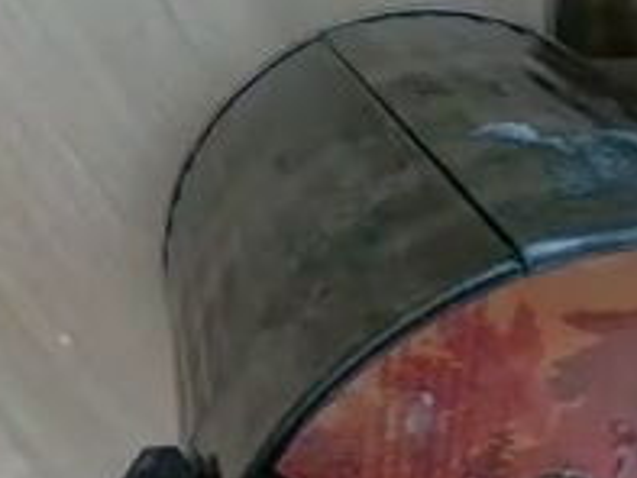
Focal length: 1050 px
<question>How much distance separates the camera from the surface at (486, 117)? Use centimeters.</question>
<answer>11.3 centimeters</answer>
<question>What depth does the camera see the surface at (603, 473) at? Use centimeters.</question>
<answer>11.8 centimeters</answer>
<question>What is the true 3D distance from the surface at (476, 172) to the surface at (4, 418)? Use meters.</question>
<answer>0.108 meters</answer>
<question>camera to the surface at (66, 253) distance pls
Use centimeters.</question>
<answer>17.3 centimeters</answer>
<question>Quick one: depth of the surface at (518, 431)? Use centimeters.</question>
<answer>11.5 centimeters</answer>
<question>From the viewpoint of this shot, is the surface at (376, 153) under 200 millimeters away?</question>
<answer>Yep</answer>
